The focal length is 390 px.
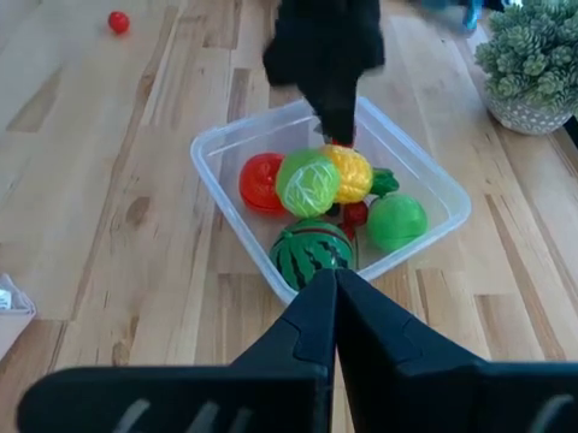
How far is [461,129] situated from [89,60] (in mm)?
478

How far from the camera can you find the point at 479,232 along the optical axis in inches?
15.18

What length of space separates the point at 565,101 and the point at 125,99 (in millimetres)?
486

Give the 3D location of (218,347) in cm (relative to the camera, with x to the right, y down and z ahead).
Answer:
(-5.3, 9.9, 29.5)

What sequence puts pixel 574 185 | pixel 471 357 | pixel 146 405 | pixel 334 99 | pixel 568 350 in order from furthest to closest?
pixel 574 185
pixel 568 350
pixel 334 99
pixel 471 357
pixel 146 405

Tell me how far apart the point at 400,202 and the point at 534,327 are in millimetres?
158

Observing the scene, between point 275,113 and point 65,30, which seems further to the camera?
point 65,30

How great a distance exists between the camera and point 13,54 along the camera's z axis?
0.489 m

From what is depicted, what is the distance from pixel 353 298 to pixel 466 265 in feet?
1.041

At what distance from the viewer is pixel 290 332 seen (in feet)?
0.221

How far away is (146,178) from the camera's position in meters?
0.388

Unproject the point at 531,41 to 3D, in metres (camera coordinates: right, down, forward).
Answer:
(0.248, -0.179, 0.391)

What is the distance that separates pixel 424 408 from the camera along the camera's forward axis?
4.7cm

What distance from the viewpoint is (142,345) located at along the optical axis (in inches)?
11.40

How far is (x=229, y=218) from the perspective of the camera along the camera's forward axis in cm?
28.1

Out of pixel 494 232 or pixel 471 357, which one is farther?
pixel 494 232

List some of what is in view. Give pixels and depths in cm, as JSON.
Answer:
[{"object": "striped melon ball", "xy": [312, 255], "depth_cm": 27.2}]

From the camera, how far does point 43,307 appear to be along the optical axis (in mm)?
300
